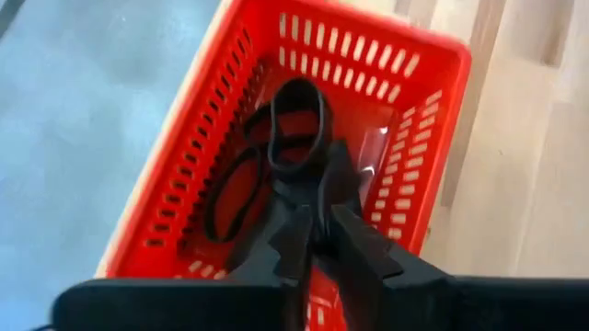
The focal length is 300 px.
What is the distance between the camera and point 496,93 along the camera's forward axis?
0.599 ft

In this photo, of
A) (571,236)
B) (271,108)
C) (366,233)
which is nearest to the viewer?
(366,233)

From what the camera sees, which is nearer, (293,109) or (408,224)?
(408,224)

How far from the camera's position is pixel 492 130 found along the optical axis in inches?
7.03

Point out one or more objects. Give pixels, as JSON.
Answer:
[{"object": "black rubber band", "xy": [296, 127]}]

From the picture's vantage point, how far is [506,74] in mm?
185

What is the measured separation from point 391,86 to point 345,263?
11.7 cm

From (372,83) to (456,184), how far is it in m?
0.077

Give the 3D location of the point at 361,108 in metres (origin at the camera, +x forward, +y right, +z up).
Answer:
(0.181, 0.039, 0.036)

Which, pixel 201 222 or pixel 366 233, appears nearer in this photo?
pixel 366 233

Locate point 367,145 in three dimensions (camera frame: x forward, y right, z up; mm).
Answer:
(177, 42, 13)

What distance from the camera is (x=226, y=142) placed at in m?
0.165

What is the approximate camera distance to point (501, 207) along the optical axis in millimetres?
170

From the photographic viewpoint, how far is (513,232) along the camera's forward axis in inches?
6.61

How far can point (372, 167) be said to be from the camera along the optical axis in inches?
6.90

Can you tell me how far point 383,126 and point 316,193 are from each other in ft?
0.240

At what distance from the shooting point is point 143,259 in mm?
125

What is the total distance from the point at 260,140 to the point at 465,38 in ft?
0.481
